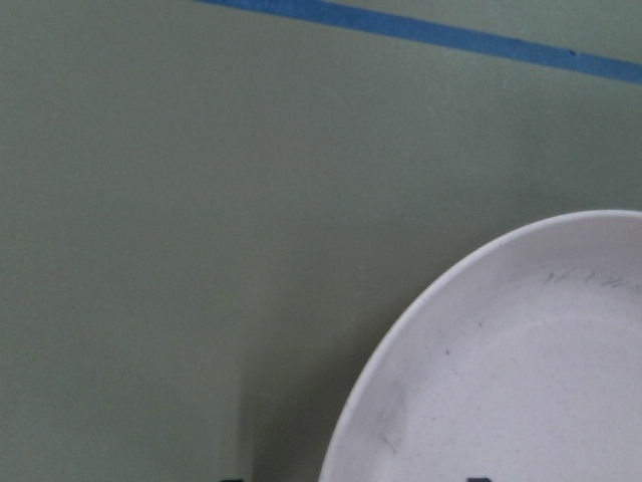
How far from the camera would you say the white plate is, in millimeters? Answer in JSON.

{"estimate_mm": 173}

